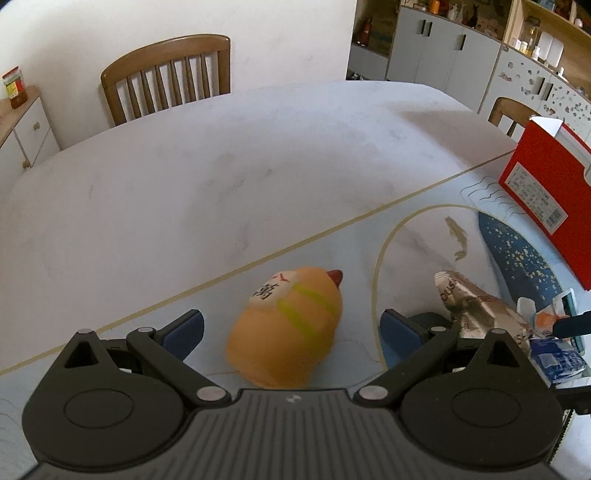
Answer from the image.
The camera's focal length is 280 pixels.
deeper of the surface at x=441, y=136 and the orange-yellow toy chick at x=284, y=328: surface at x=441, y=136
distance camera to the surface at x=105, y=242 (centimeters): 20
measured depth of the wooden chair at x=166, y=74 (centimeters): 75
dist the orange-yellow toy chick at x=284, y=328 to the wooden chair at x=166, y=74 (centimeters): 99
camera range gap the surface at x=456, y=176 over the surface at x=250, y=228 (centimeters): 7
Euclidean distance the surface at x=441, y=136 to the surface at x=480, y=185 (centimeters): 11
shallower of the surface at x=64, y=262 and the surface at x=480, y=185: surface at x=64, y=262
